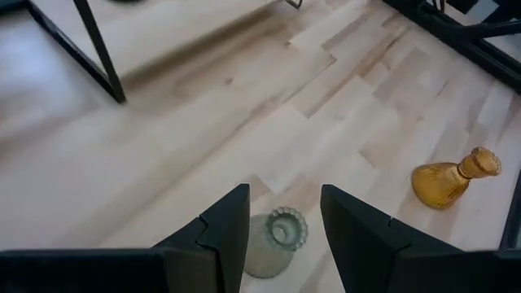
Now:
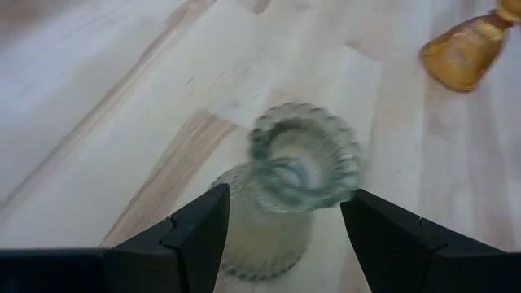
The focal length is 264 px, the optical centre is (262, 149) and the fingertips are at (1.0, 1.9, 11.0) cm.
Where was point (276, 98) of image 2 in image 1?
[300, 178]
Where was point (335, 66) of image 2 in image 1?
[345, 166]
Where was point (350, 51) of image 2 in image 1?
[360, 158]
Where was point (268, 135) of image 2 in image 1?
[275, 218]
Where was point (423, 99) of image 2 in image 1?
[400, 203]
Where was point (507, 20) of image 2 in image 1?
[463, 175]
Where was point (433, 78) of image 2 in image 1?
[414, 193]
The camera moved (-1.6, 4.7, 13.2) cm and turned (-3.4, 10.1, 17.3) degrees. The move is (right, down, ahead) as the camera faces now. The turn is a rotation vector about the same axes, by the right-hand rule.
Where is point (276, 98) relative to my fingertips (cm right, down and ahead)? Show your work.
In image 1: (300, 178)
Lens distortion: small
Corrected for the turn = (300, 178) rotated by (3.4, -10.1, -17.3) degrees = (258, 157)
Disparity in y = 157 − 98 = 59 px
Pixels from centre = 157 − 149 = 8 px
Depth = (focal length × move down − pixels from centre × move ahead) ÷ disparity = (264 × 4.7 − 8 × 13.2) ÷ 59 = (1240.8 − 105.6) ÷ 59 = 1135.2 ÷ 59 = 19.2 cm
Right of the camera = (x − centre x) × depth ÷ focal length = (276 − 262) × 19.2 ÷ 264 = 1.0 cm
Down from the camera = (y − centre y) × depth ÷ focal length = (98 − 149) × 19.2 ÷ 264 = -3.7 cm
Offset = (right, down, depth) − fingertips = (1.0, -3.7, 19.2) − (1.0, 1.9, 11.0) = (0.0, -5.6, 8.2) cm
Between the fingers? no
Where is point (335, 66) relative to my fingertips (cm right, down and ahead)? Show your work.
In image 1: (345, 166)
Lens distortion: small
Corrected for the turn = (345, 166) rotated by (3.4, -10.1, -17.3) degrees = (296, 133)
Disparity in y = 133 − 66 = 67 px
Pixels from centre = 133 − 149 = -16 px
Depth = (focal length × move down − pixels from centre × move ahead) ÷ disparity = (264 × 4.7 − (-16) × 13.2) ÷ 67 = (1240.8 − (-211.2)) ÷ 67 = 1452 ÷ 67 = 21.7 cm
Right of the camera = (x − centre x) × depth ÷ focal length = (335 − 262) × 21.7 ÷ 264 = 6.0 cm
Down from the camera = (y − centre y) × depth ÷ focal length = (66 − 149) × 21.7 ÷ 264 = -6.8 cm
Offset = (right, down, depth) − fingertips = (6.0, -6.8, 21.7) − (1.0, 1.9, 11.0) = (5.0, -8.7, 10.7) cm
Between the fingers? no
